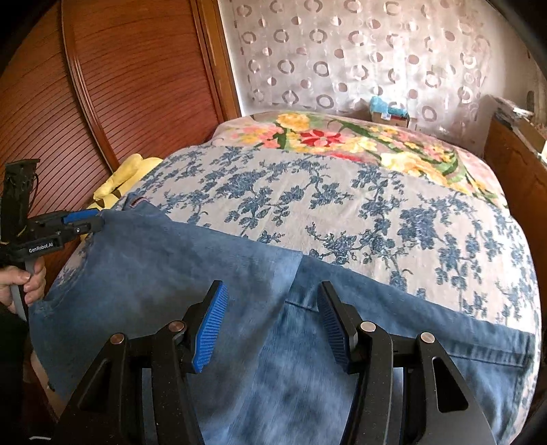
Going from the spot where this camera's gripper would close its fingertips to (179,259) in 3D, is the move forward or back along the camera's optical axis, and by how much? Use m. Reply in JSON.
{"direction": "forward", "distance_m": 0.038}

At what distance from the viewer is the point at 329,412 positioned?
3.90 inches

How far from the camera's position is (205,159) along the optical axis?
1.201 feet

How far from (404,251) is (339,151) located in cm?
75.2

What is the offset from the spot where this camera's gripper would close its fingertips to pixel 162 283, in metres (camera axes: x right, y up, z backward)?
(-0.088, -0.002, -0.026)

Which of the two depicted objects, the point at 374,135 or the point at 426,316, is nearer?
the point at 426,316

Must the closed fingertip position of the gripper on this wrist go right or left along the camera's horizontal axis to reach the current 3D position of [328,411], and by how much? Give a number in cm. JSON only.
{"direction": "right", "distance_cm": 3.7}

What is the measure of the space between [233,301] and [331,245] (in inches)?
4.59

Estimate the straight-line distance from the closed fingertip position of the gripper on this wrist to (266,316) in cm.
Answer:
1.9

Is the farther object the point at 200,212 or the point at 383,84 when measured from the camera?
the point at 383,84

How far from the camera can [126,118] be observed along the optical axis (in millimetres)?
603

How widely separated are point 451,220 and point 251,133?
0.908 m

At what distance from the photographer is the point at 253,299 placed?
14.3cm

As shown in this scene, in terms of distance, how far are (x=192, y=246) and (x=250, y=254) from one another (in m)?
0.050

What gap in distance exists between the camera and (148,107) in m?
0.674

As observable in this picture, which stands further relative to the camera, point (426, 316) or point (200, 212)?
point (200, 212)

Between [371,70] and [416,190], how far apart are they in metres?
1.681

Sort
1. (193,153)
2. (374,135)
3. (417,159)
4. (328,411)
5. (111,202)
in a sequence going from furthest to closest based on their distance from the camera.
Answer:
(374,135), (417,159), (111,202), (193,153), (328,411)

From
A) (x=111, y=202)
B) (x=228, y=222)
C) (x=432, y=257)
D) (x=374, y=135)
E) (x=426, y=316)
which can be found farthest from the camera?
(x=374, y=135)

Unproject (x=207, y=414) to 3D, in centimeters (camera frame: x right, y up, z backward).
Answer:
(-3.7, -10.7, -9.0)

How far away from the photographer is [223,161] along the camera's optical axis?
0.350 metres

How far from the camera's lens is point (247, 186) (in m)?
0.292

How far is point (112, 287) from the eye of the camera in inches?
5.96

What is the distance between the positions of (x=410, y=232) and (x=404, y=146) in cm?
89.3

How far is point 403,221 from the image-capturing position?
21.5 cm

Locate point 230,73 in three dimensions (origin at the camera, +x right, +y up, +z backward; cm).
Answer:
(-37.1, 152.8, -156.5)

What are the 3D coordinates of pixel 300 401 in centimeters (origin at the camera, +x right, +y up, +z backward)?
(2.0, -10.7, -10.6)
